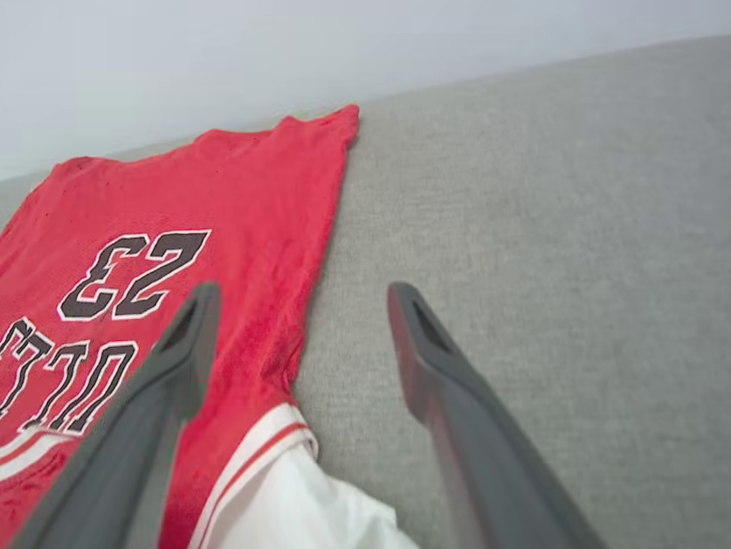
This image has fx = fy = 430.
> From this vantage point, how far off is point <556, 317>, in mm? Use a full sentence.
The camera's distance to point <556, 317> comes out to 213 mm.
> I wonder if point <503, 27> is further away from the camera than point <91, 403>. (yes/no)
Yes
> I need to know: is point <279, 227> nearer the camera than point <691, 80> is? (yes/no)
Yes
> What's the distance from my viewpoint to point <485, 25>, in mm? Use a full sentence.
Looking through the camera, point <485, 25> is about 527 mm away.
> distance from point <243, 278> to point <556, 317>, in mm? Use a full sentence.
The distance separating point <243, 278> and point <556, 317> is roughly 169 mm.
